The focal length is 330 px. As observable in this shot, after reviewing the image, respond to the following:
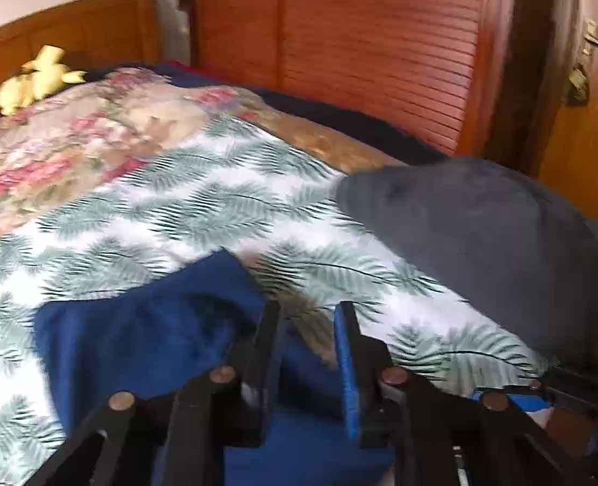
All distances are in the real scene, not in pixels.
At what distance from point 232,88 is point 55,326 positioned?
2.578 feet

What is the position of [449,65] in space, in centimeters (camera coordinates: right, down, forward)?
(31.5, -37.2, 57.1)

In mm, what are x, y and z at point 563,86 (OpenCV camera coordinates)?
(830, -482, 703)

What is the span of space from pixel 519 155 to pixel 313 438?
1.130 metres

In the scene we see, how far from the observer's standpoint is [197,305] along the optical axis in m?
0.328

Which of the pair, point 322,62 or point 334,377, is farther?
point 322,62

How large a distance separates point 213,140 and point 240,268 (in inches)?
14.96

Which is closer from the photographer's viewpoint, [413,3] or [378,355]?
[378,355]

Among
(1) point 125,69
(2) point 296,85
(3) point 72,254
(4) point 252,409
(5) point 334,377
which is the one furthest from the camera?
(1) point 125,69

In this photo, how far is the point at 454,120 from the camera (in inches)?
24.74

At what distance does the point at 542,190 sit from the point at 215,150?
0.594 meters

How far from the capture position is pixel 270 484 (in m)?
0.198

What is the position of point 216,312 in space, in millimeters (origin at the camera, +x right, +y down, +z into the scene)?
(-83, 71, 323)

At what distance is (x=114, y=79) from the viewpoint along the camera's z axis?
1241 millimetres

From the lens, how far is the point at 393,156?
0.595 meters

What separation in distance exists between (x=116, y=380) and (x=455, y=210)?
0.401 metres

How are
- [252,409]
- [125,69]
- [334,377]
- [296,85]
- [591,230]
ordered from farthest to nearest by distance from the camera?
[125,69] > [296,85] > [591,230] > [334,377] > [252,409]

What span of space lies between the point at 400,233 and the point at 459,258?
0.076m

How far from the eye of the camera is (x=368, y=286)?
38.7 centimetres

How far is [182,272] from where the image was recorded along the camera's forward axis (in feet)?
1.244

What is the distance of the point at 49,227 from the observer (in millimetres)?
498

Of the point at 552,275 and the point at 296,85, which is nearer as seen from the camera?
the point at 552,275

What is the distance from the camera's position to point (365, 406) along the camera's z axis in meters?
0.075
